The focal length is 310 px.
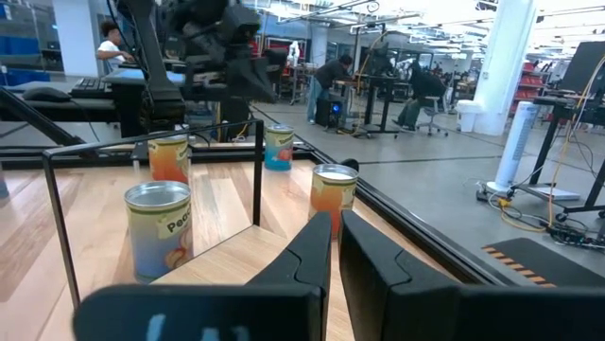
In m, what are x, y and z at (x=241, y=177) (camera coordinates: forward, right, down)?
(0.670, -0.141, 0.009)

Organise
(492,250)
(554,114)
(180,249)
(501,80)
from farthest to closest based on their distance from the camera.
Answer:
1. (501,80)
2. (554,114)
3. (492,250)
4. (180,249)

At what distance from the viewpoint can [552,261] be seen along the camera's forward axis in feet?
7.085

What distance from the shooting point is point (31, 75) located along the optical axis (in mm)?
4573

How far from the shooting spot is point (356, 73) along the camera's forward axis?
5315mm

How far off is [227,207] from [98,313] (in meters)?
0.506

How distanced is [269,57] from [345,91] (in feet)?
16.703

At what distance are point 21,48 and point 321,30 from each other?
4.662 m

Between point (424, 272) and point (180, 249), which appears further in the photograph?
point (180, 249)

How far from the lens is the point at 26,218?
1.437 ft

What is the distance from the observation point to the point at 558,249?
233.6cm

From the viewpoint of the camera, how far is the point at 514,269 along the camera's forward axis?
2.034 m

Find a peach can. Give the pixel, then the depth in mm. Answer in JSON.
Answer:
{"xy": [158, 227], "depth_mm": 314}

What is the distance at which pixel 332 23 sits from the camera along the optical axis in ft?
17.596

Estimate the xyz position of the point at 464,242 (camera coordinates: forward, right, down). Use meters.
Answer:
(2.338, 1.218, 0.526)

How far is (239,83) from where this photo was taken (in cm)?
45.6

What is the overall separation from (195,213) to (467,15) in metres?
6.233

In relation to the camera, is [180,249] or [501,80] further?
[501,80]
